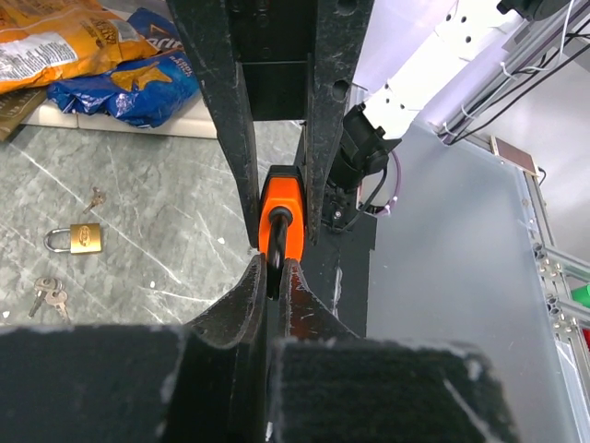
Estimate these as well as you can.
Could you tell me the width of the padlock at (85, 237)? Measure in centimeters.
3.5 cm
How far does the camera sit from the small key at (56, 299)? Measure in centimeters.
38.4 cm
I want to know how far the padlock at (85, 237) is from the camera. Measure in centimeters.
41.8 cm
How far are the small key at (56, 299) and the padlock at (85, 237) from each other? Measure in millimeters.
74 mm
